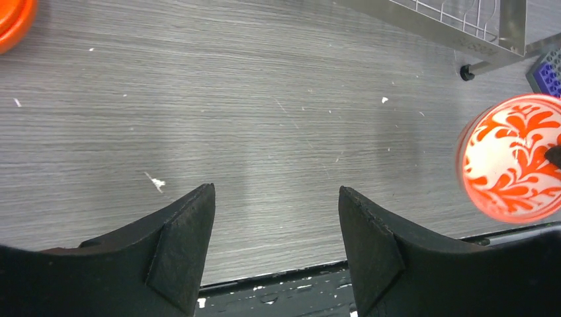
Q: I want to know how far the orange bowl seen at (509, 178) is from the camera. Measure in centimeters.
A: 26.8 cm
Q: is the orange bowl seen at (509, 178) on the gripper's right side
A: yes
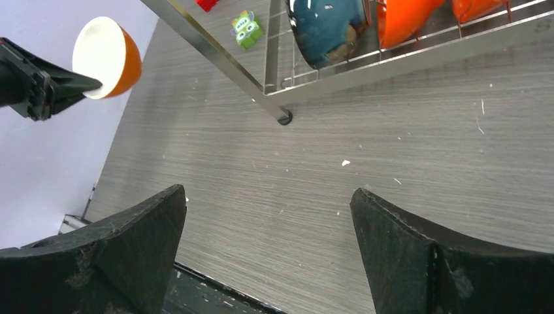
Q: I want to know how far the orange bowl seen at (106, 55) is from the camera. Measure in centimeters.
A: 43.1 cm
Q: is the green owl block seen at (247, 31) on the gripper's right side
A: no
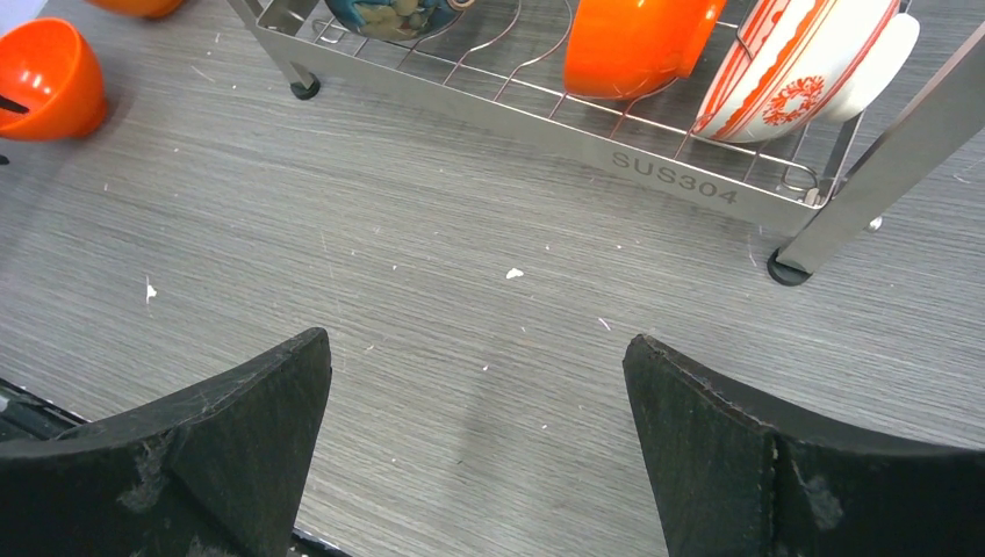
Q: I want to know how far the orange bowl seen at (638, 41) is from the camera. Measure in centimeters.
A: 23.6 cm
Q: is the orange bowl seen at (638, 41) on the gripper's right side
A: yes
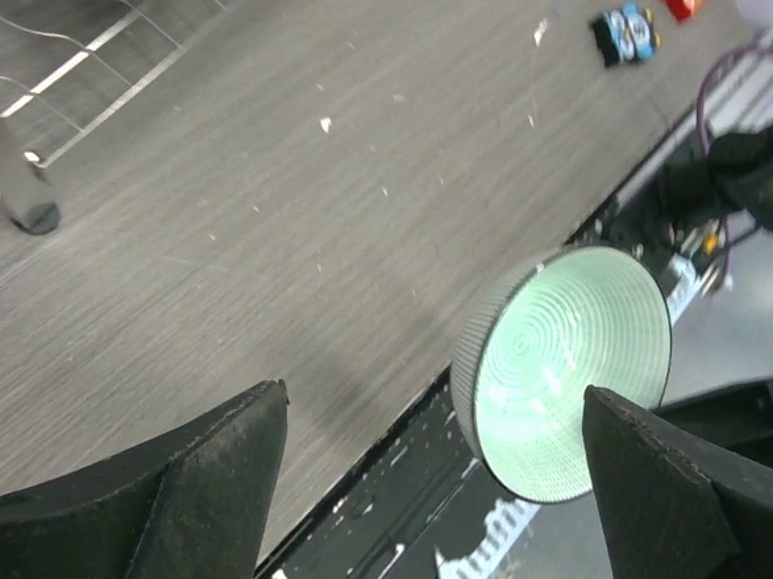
Q: I want to know how far the white ribbed bowl seen at (568, 325) is from the camera. Measure in centimeters.
A: 26.4 cm
Q: is the white ribbed bowl seen at (568, 325) on the gripper's right side
A: yes
